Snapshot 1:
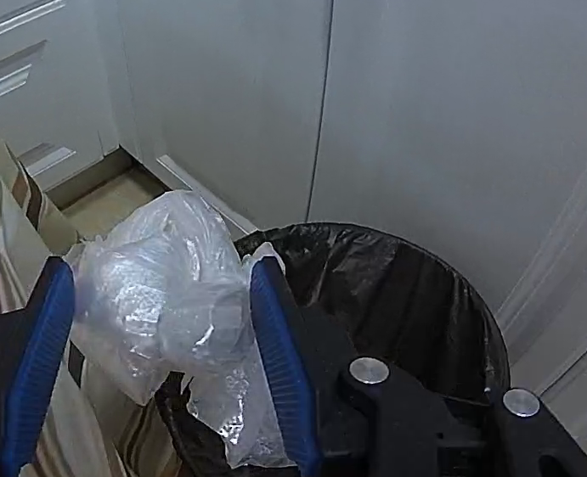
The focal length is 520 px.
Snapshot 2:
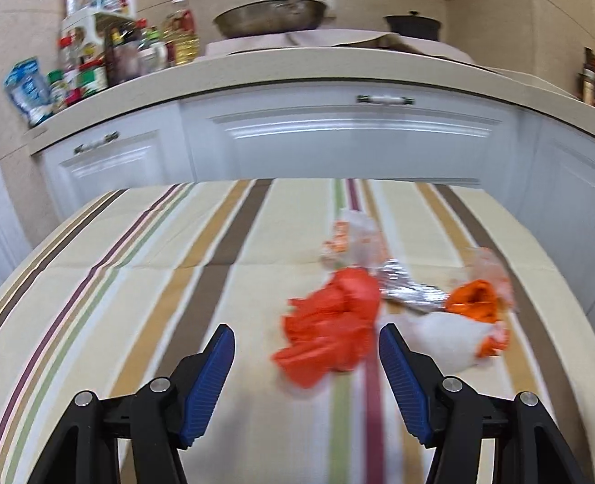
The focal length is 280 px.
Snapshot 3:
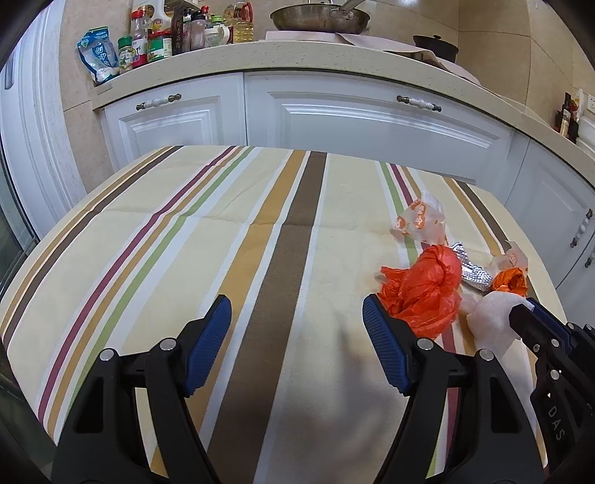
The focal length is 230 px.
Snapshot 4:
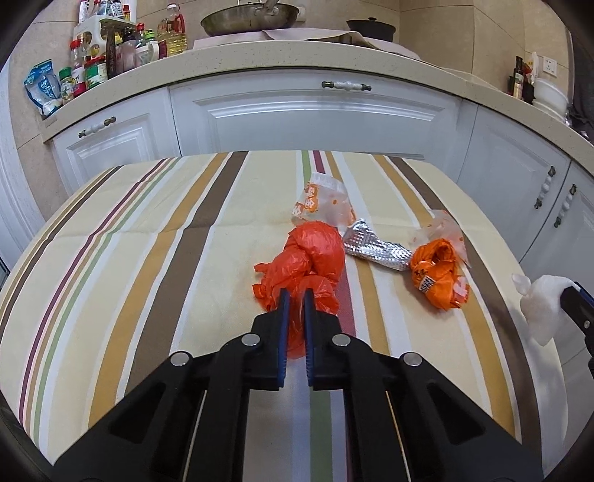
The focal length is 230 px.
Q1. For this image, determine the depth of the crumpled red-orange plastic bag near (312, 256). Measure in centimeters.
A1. 13.6 centimeters, roughly.

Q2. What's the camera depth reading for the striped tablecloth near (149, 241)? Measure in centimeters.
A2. Approximately 21.0 centimeters.

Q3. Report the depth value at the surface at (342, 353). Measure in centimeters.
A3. Roughly 7.0 centimeters.

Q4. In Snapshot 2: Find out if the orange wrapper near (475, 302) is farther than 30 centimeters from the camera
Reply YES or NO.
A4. NO.

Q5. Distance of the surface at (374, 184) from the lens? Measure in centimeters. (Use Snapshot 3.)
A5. Depth: 31.0 centimeters.

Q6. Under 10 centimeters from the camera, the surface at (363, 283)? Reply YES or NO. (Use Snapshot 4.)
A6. NO.

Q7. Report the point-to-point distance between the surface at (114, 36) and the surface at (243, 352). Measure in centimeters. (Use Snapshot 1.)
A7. Just about 67.5 centimeters.

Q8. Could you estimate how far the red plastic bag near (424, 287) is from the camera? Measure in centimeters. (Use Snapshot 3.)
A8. 13.3 centimeters from the camera.

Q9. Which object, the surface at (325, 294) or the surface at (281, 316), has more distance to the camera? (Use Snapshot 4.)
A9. It would be the surface at (325, 294).

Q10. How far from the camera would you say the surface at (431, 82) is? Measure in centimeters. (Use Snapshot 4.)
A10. I'd say 41.9 centimeters.

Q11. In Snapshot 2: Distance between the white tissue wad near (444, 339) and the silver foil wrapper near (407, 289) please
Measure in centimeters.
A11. About 6.9 centimeters apart.

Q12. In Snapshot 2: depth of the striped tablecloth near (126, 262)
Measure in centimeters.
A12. I'd estimate 28.6 centimeters.

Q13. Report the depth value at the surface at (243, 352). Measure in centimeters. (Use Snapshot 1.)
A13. I'd say 12.6 centimeters.

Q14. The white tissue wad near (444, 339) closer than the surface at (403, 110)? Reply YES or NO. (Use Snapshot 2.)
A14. YES.

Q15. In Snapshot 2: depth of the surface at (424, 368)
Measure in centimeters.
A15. Roughly 7.9 centimeters.

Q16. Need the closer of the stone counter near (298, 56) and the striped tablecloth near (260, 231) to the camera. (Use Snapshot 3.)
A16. I'd say the striped tablecloth.

